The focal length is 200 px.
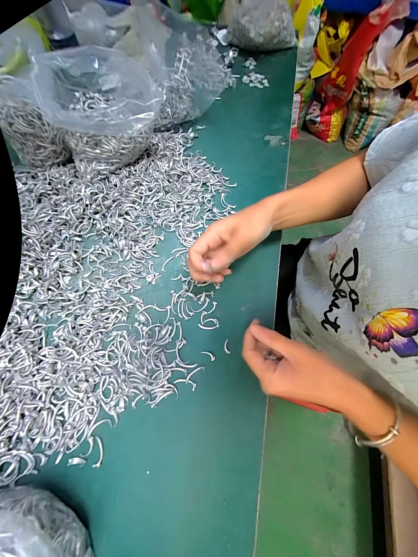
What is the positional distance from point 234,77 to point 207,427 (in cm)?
73.1

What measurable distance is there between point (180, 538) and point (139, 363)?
0.185m

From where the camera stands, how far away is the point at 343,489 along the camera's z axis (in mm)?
779

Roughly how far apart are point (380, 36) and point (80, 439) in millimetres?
2099

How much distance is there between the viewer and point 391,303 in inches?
6.52

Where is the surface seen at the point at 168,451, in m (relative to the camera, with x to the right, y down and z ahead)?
(-0.049, 0.209, 0.247)

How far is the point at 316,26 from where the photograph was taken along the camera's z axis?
110.9 centimetres

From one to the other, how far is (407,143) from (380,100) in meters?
1.654

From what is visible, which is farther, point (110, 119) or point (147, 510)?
point (110, 119)

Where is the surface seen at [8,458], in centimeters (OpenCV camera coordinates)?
(-23.3, 21.0, 23.8)

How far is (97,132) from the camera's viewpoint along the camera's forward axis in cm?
33.1

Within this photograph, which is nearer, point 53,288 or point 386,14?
point 53,288

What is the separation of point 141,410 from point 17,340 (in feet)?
0.644

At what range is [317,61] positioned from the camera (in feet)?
4.235

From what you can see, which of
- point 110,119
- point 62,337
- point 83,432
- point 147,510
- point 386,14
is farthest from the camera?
point 386,14

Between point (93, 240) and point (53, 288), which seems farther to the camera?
point (93, 240)

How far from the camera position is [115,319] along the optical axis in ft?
0.984

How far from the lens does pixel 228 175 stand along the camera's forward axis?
15.64 inches

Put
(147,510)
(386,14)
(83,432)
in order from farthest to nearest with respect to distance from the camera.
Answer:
(386,14) → (83,432) → (147,510)

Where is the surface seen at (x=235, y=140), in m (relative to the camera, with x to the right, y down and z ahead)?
(0.056, -0.293, 0.436)

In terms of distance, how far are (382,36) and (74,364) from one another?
2.049 m

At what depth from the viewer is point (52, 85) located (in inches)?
12.28

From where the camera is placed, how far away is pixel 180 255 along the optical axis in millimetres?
339
